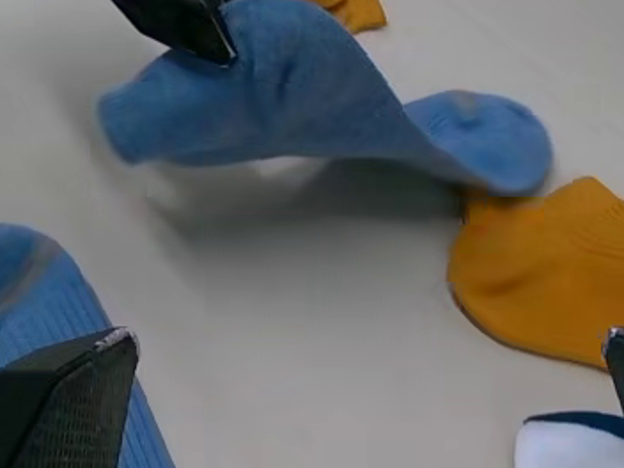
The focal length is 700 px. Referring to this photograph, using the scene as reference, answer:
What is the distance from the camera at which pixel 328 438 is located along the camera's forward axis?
223 millimetres

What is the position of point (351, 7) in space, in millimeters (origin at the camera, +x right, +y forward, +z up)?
(23, 411, 130)

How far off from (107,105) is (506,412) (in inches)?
6.73

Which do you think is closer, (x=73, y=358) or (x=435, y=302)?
(x=73, y=358)

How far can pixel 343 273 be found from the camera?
0.273 m

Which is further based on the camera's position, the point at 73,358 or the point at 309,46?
the point at 309,46

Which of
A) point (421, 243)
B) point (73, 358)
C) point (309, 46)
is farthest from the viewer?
point (421, 243)

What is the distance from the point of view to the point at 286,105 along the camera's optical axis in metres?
0.232

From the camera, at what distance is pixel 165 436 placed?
21.8 cm

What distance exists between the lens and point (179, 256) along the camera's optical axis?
27.3 centimetres

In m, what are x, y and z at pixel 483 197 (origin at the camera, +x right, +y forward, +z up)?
(0.072, 0.294, 0.015)

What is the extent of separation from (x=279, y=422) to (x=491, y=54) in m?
0.265

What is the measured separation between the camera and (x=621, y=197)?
32.4cm

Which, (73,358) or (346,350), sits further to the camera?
(346,350)

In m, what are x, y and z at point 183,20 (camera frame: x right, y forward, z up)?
(-0.040, 0.223, 0.067)

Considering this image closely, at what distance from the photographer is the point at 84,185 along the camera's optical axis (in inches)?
11.59

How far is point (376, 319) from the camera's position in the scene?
26.0 cm

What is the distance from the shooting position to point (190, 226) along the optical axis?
0.283 metres

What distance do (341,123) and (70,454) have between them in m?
0.183

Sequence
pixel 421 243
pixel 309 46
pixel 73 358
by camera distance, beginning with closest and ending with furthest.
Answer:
1. pixel 73 358
2. pixel 309 46
3. pixel 421 243

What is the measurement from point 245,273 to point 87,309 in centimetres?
6.0

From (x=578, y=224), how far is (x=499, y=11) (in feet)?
0.646

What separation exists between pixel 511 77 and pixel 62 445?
0.357 m
